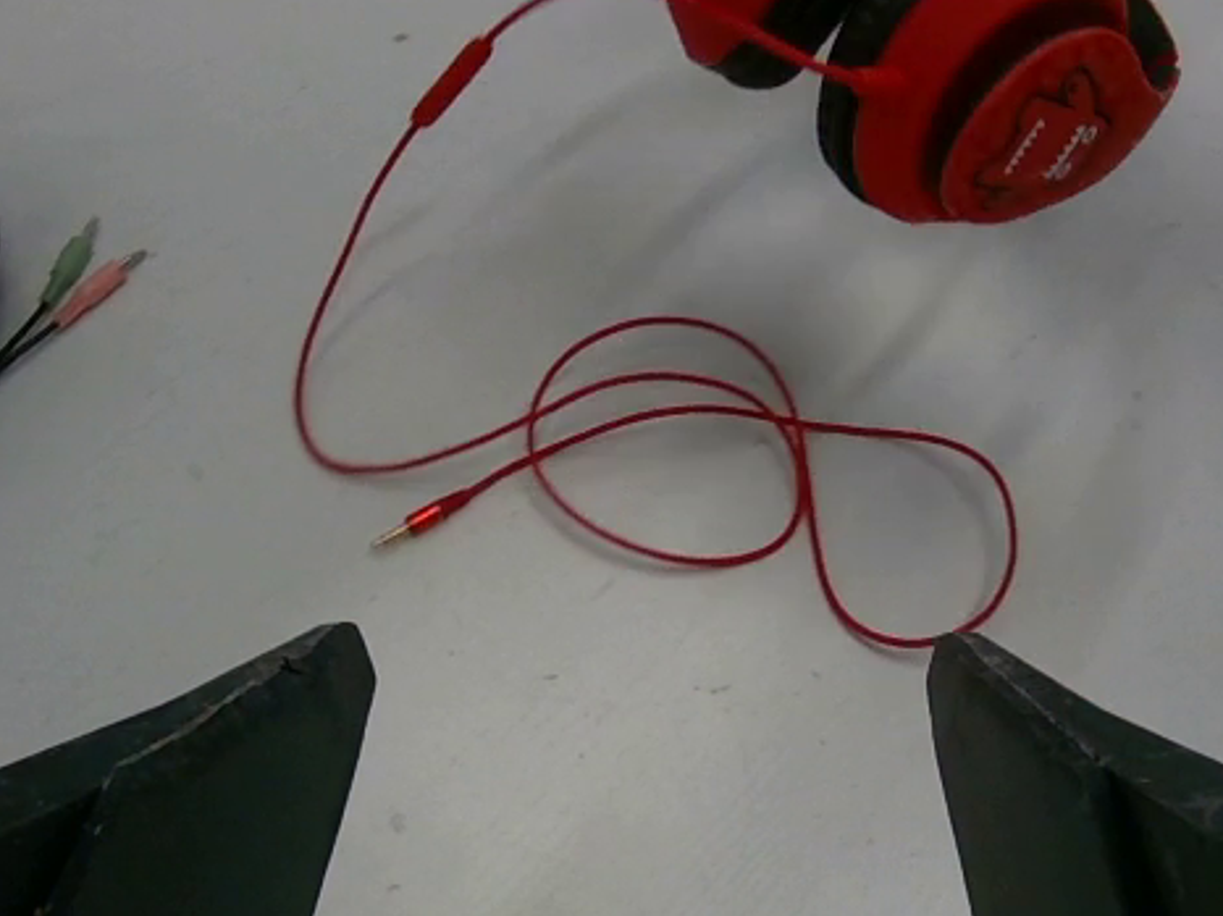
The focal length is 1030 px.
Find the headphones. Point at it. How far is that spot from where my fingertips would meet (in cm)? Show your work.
Where the fingertips would meet: pixel (643, 653), depth ≈ 14.9 cm
Headphones: pixel (1030, 53), depth ≈ 26.6 cm
Ahead = object depth - fingertip depth = 26.6 - 14.9 = 11.7 cm
Right of the fingertips ≈ 9.6 cm
Down from the fingertips ≈ -14.3 cm
Distance = √(ahead² + right² + down²) = √(11.7² + 9.6² + (-14.3)²) = 20.8 cm
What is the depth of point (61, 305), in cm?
40.0
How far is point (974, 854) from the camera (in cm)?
12.7
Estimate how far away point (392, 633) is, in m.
0.348
